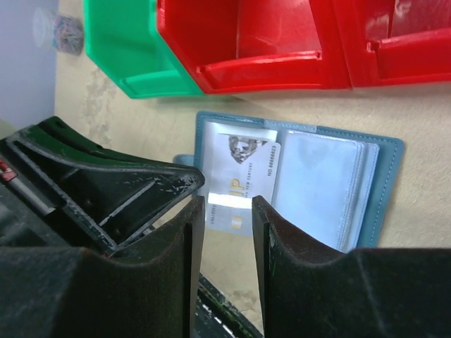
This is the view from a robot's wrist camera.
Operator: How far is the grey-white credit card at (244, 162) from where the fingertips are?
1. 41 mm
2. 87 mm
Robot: 2
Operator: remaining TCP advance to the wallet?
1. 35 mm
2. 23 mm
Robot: 1
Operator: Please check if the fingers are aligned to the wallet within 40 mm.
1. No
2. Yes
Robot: 1
